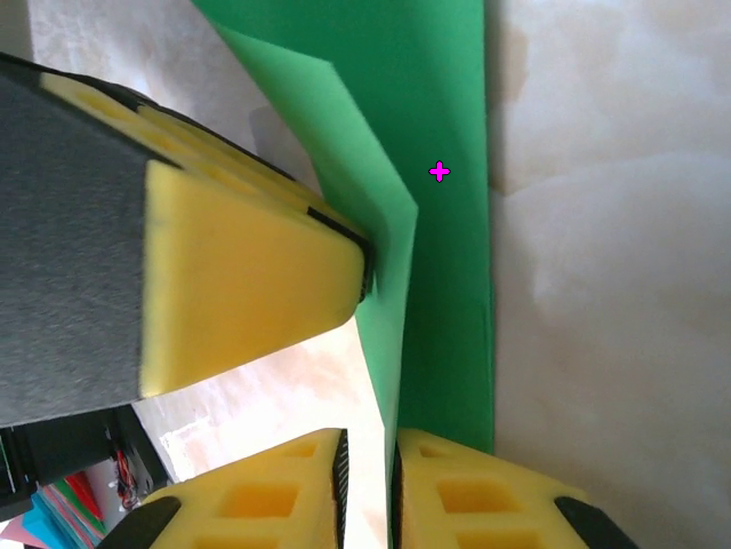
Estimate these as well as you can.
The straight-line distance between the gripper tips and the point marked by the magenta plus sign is 2 inches.
